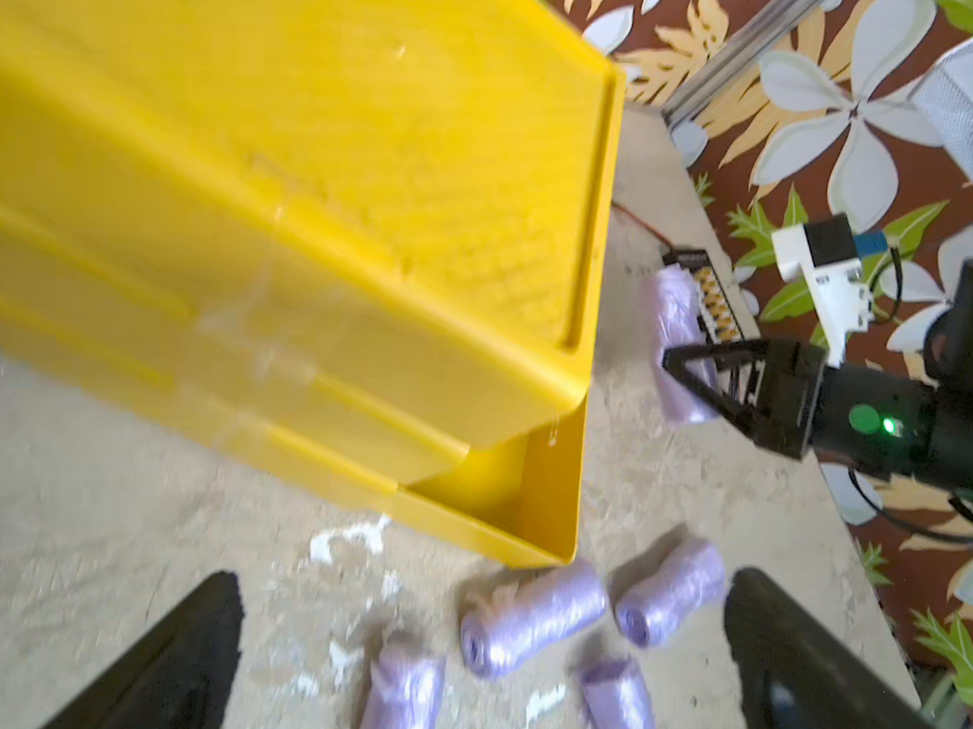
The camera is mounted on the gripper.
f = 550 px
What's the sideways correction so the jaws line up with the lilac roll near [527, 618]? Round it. 2 cm right
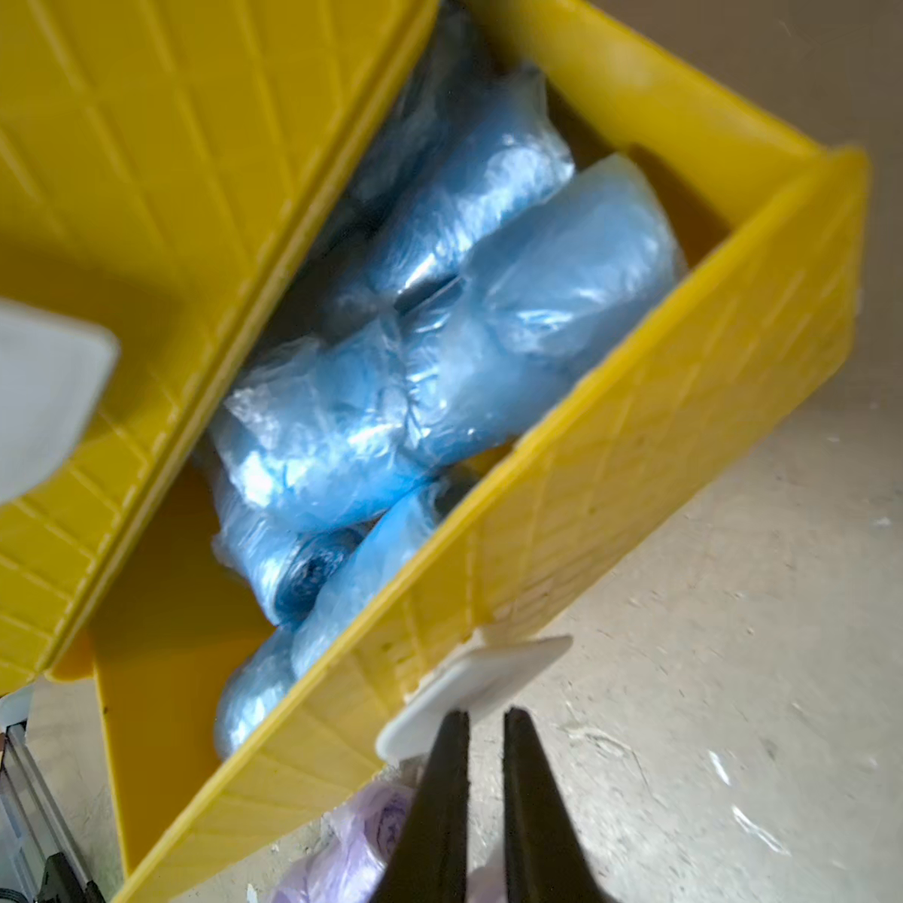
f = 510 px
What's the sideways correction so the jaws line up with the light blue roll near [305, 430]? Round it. 4 cm left
